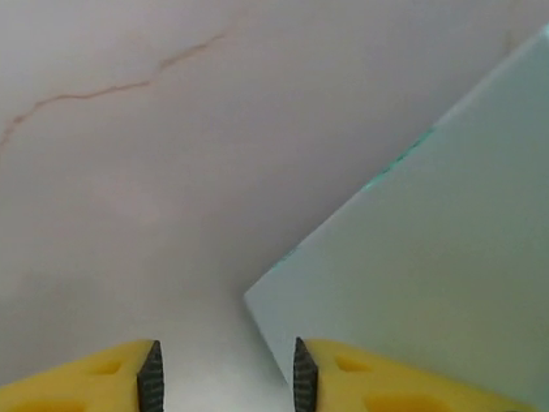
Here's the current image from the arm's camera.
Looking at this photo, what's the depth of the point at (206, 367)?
13.8 centimetres

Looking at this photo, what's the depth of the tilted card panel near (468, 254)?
7.9 centimetres

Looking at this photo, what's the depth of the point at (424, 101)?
18.8 centimetres

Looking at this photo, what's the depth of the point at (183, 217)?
14.3 centimetres

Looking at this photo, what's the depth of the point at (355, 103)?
17.5 centimetres

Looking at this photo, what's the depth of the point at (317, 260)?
10.7 centimetres

